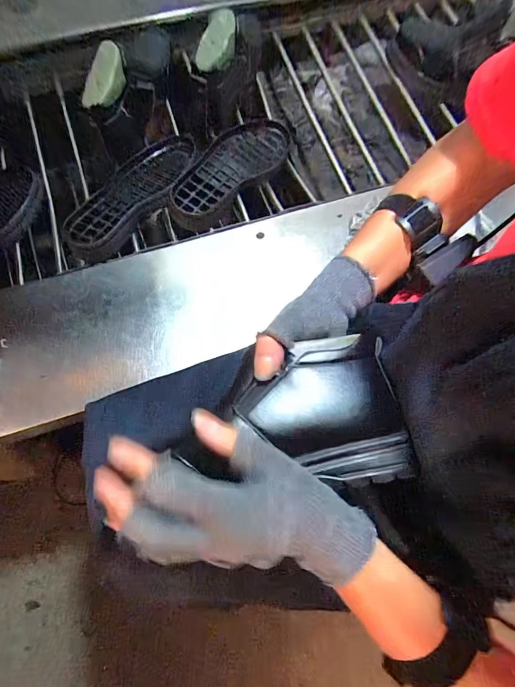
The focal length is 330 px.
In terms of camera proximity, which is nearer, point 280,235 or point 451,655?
point 451,655

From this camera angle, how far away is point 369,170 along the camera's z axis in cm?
78.4

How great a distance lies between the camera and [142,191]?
2.079ft

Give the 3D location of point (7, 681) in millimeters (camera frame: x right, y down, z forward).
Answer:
(-746, 1009, 779)

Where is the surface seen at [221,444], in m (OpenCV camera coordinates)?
(-0.029, 0.079, 0.238)

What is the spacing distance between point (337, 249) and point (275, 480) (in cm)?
44.2

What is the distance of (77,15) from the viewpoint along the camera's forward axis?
840mm

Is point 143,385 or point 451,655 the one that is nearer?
point 451,655

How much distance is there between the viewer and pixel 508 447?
8.80 inches

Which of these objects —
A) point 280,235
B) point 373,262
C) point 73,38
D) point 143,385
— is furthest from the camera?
point 73,38

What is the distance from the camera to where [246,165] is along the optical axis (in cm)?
68.2

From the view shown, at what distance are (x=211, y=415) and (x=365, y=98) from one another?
0.878 m

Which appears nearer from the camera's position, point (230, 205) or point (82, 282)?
point (82, 282)

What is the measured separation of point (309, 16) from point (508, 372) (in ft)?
2.813

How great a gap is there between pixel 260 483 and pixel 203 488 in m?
0.041

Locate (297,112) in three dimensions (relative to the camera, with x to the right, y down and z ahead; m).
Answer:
(0.078, -0.486, 0.828)

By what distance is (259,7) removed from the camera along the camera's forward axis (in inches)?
28.60

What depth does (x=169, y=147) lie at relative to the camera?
63.6 cm

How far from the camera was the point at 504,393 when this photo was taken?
22.8 centimetres

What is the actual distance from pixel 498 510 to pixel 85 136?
0.751 m

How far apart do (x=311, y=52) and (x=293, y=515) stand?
0.946 metres

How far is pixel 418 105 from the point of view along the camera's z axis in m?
0.779

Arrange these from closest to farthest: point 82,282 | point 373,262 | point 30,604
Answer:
point 373,262 < point 82,282 < point 30,604
